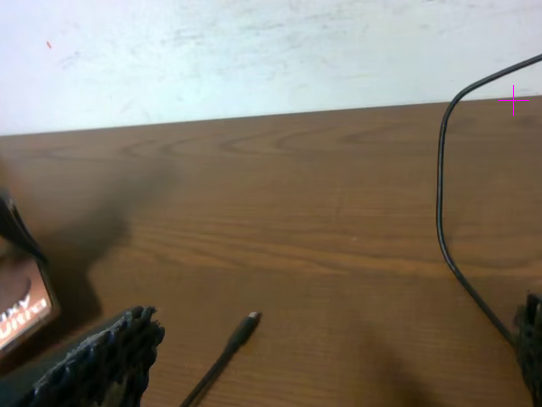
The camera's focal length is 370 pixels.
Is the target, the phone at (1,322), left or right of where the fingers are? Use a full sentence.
Horizontally, the phone at (1,322) is offset from the gripper to the left.
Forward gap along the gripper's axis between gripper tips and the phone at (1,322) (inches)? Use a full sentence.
The approach depth from the fingertips to the phone at (1,322) is about 5.8 inches.
